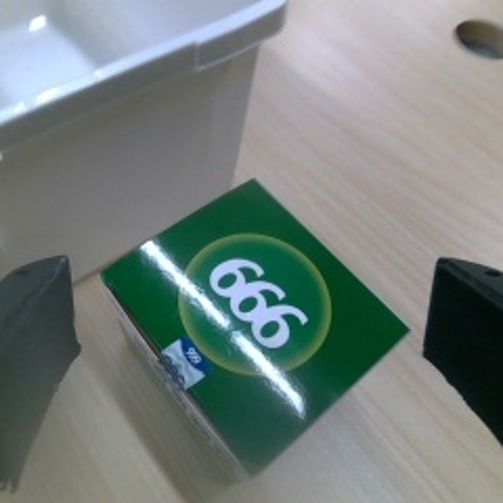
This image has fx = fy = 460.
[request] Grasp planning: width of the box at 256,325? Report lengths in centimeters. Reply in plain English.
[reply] The width across the box at 256,325 works out to 7.5cm.
